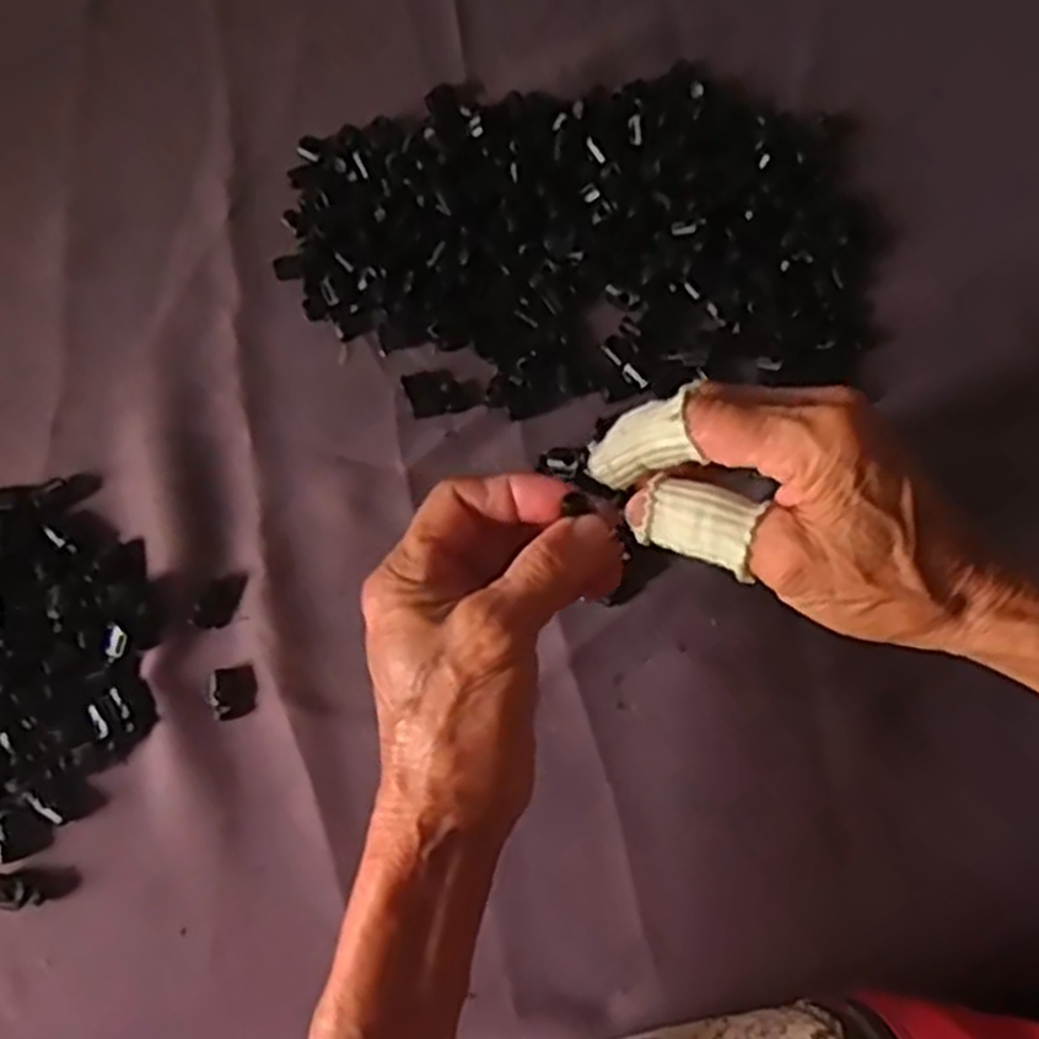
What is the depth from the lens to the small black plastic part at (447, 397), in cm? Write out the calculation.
Edges: (406, 398), (481, 386)
Real size across the view ≈ 3.4 cm
Size in pixels = √((481 - 406)² + (398 - 386)²) = 76 px
Focal length ≈ 970 px
Depth = focal length · real size / size in pixels = 970 · 3.4 / 76 = 43.4 cm
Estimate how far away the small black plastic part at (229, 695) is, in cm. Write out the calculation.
Edges: (232, 666), (232, 719)
Real size across the view ≈ 2.2 cm
Size in pixels = 719 - 666 = 53 px
Depth = focal length · real size / size in pixels = 970 · 2.2 / 53 = 40.3 cm
